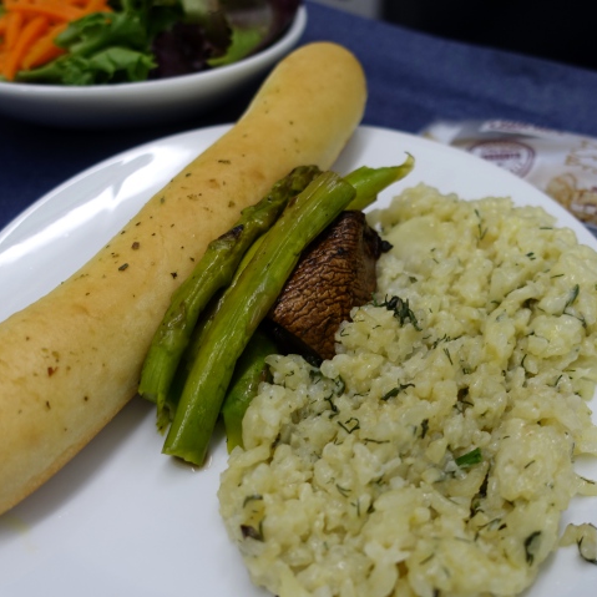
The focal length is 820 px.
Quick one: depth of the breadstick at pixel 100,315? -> 21.3 centimetres.
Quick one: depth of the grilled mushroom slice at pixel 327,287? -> 22.6 centimetres.
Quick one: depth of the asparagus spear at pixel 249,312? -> 22.1 centimetres.
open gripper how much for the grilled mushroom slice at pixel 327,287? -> 2.1 centimetres.
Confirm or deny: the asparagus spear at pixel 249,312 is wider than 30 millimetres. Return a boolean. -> False
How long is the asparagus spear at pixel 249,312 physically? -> 8.7 centimetres.
